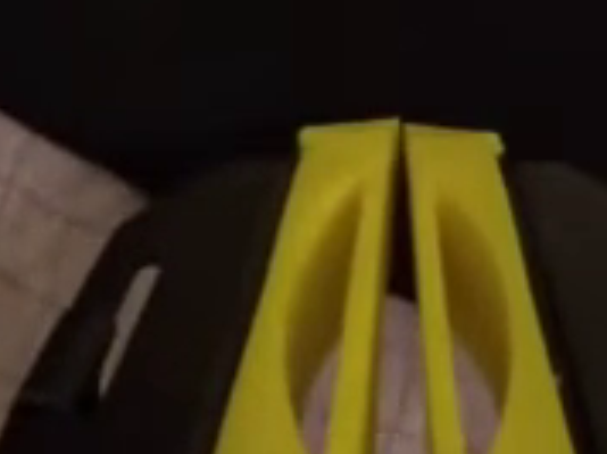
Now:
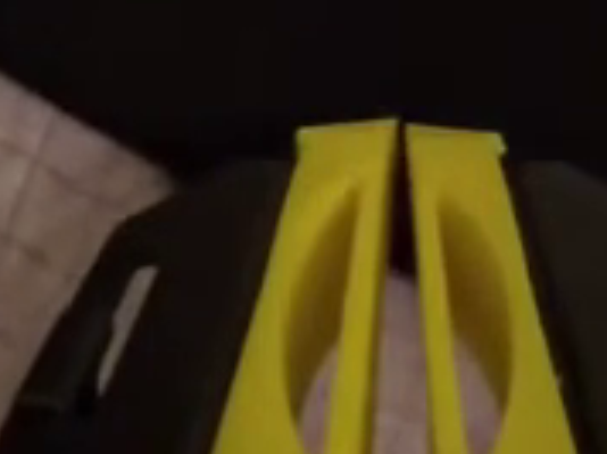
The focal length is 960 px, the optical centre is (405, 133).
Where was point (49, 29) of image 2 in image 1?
[20, 48]
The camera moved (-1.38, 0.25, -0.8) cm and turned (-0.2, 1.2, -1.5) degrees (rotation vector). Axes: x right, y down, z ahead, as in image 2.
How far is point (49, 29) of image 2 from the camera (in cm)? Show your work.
Same point in image 1: (20, 48)
Lens distortion: too large to triangulate
Depth by eye ≈ 31.0 cm
